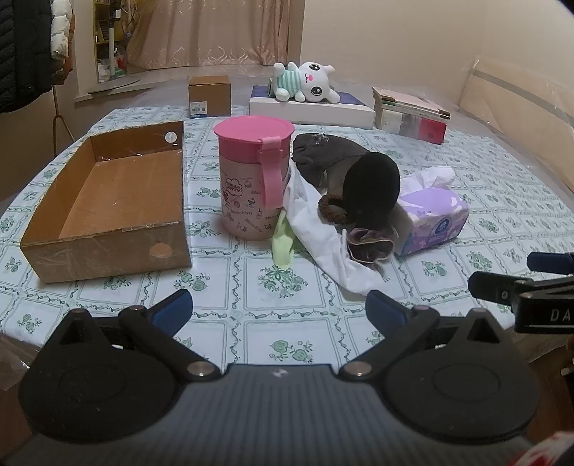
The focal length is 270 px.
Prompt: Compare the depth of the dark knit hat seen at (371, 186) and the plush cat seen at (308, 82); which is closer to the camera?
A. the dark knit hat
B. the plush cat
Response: A.

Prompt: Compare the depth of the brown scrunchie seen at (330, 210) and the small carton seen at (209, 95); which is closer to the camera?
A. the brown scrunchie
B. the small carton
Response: A.

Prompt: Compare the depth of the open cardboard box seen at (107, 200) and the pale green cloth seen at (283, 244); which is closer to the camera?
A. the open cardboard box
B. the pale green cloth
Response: B.

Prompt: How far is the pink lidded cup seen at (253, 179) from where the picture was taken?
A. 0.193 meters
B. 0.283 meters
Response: B.

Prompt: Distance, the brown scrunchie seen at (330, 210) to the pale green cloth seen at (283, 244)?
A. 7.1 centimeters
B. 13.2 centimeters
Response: A.

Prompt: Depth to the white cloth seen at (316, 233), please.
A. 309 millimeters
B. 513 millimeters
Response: A.

